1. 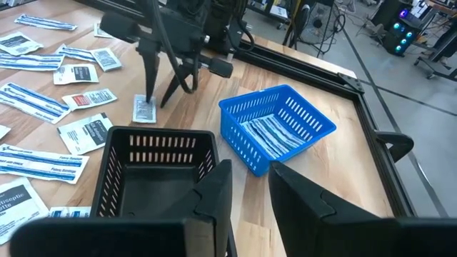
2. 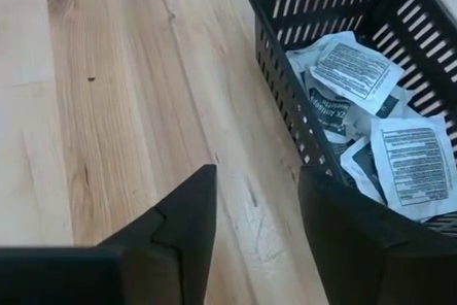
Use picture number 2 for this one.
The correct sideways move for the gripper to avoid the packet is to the left.
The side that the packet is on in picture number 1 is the left.
